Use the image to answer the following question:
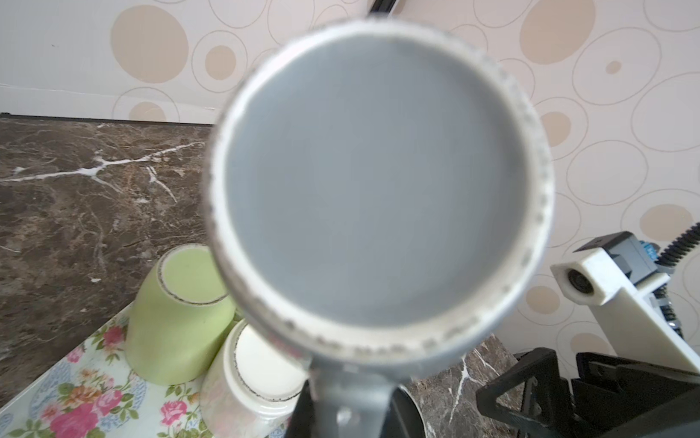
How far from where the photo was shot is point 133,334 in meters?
0.22

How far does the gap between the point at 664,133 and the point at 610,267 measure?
17.77 inches

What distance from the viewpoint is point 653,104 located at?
466 millimetres

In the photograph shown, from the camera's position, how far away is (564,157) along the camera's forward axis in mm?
540

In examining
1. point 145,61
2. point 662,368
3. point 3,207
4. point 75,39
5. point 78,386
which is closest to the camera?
point 662,368

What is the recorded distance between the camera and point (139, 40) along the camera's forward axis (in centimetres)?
41.8

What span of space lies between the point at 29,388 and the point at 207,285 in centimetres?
14.6

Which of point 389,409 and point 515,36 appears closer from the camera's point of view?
point 389,409

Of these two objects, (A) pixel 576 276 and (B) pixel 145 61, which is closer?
(A) pixel 576 276

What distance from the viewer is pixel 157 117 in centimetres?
50.0

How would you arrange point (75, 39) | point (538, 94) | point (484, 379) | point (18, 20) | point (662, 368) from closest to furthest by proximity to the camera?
1. point (662, 368)
2. point (18, 20)
3. point (75, 39)
4. point (484, 379)
5. point (538, 94)

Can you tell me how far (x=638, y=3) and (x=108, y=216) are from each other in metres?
0.79

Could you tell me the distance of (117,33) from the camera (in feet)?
1.30

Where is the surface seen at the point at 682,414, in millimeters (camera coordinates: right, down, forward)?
(157, 86, 136)

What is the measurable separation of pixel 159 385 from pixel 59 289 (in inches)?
4.97

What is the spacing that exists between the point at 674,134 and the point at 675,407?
1.676 feet

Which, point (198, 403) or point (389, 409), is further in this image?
point (198, 403)

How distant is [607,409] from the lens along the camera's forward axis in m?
0.20

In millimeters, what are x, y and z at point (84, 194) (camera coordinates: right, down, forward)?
(-310, -26, 327)

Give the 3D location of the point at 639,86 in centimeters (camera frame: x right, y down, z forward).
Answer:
(45.6, -19.4, 47.2)

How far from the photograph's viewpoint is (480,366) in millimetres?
501

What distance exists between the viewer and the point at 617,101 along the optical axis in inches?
19.25

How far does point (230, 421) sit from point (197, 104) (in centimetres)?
51.4
